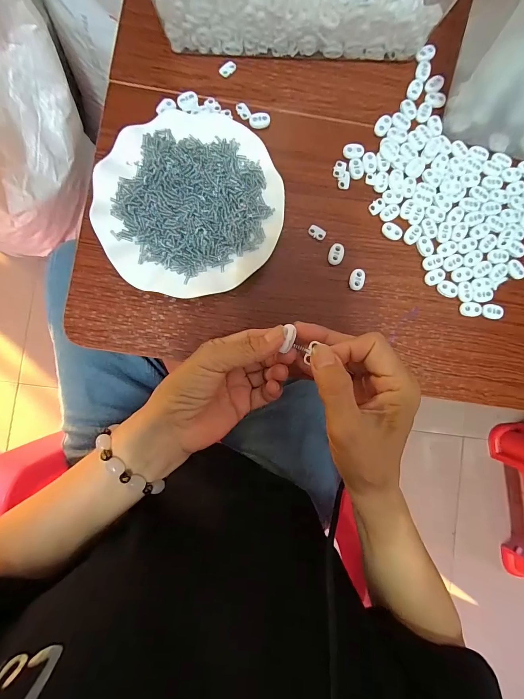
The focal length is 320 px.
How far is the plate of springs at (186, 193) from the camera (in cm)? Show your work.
Edges: (89, 208), (284, 208)
True size: about 20.0 cm
Size in the image = 284 - 89 = 195 px
Distance from the camera = focal length * true size / size in the image = 320 * 20.0 / 195 = 32.8 cm
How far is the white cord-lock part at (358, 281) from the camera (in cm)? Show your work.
Edges: (357, 268), (357, 291)
True size: about 2.5 cm
Size in the image = 291 - 268 = 23 px
Distance from the camera = focal length * true size / size in the image = 320 * 2.5 / 23 = 34.8 cm
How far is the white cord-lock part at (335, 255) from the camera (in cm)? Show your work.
Edges: (336, 243), (336, 265)
True size: about 2.4 cm
Size in the image = 265 - 243 = 22 px
Distance from the camera = focal length * true size / size in the image = 320 * 2.4 / 22 = 34.9 cm
